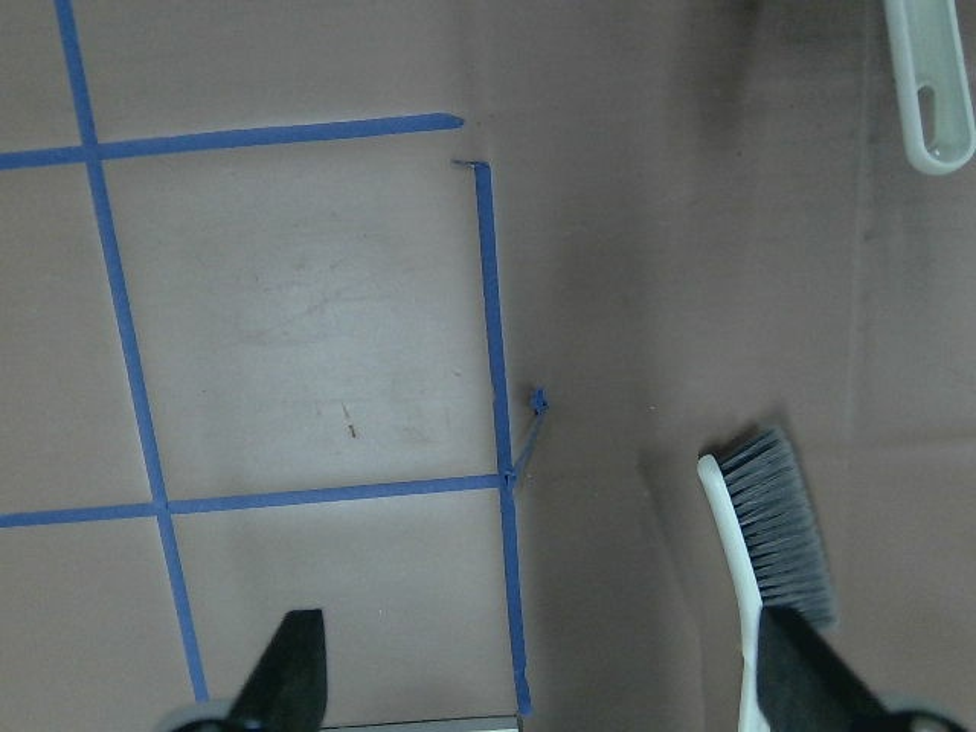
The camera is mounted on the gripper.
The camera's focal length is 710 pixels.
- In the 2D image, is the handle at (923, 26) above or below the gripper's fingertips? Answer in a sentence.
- The handle at (923, 26) appears above the gripper's fingertips in the 2D image.
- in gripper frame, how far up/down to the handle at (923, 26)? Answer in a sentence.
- The gripper's vertical error to the handle at (923, 26), expressed in its own frame, is 0.219 m up.
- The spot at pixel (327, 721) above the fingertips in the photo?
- No.
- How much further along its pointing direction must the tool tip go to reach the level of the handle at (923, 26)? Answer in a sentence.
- Counting only the direction the gripper points, the handle at (923, 26) is ahead of the jaw tips by 0.255 m.
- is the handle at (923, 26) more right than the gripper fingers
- Yes
